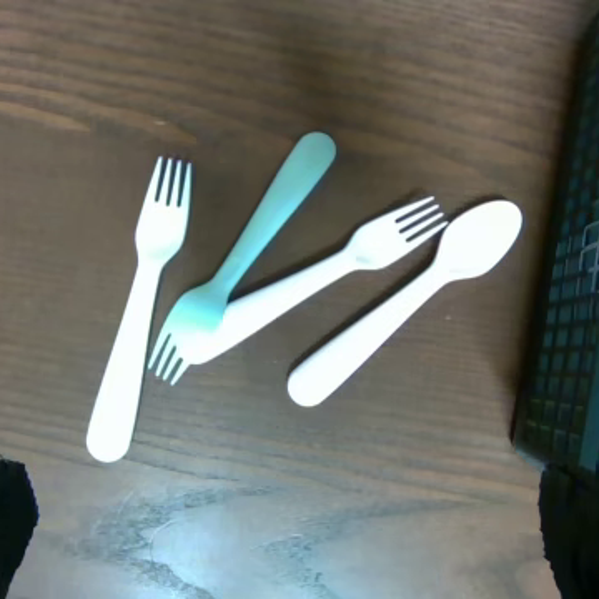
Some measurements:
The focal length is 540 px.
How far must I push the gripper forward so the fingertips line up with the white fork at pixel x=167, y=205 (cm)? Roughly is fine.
around 22 cm
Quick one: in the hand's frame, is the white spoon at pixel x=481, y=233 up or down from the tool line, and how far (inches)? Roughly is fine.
down by 1 in
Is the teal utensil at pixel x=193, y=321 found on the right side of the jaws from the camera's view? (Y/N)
N
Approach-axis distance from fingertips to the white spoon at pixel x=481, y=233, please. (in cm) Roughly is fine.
around 22 cm
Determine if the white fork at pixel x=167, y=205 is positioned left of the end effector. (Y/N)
Y
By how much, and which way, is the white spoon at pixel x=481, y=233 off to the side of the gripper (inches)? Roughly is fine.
right by 4 in
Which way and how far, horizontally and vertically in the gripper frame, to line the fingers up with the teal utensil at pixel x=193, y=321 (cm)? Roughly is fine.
left by 4 cm, then down by 6 cm
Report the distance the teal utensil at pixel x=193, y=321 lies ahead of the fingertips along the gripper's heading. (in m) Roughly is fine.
around 0.18 m
